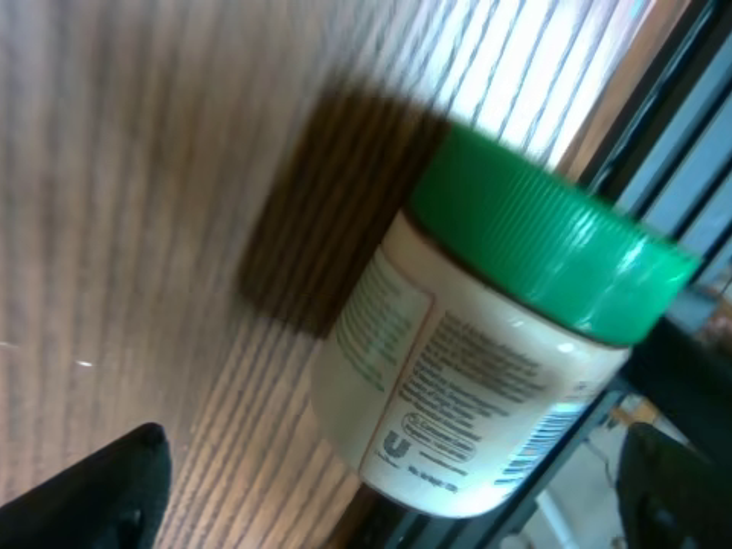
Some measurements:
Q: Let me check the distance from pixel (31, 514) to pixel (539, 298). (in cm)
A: Estimated: 8.9 centimeters.
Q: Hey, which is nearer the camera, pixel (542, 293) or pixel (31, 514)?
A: Should be pixel (31, 514).
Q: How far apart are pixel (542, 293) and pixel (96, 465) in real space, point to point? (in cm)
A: 8.4 centimeters
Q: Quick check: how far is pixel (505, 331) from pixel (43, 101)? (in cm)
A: Roughly 11.5 centimeters in a straight line.
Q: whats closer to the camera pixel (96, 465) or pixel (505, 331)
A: Looks like pixel (96, 465).
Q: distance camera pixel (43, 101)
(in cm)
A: Estimated at 11.4 centimeters.
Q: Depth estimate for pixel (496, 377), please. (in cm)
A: The depth is 10.4 centimeters.
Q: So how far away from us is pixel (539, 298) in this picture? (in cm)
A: About 9.8 centimeters from the camera.
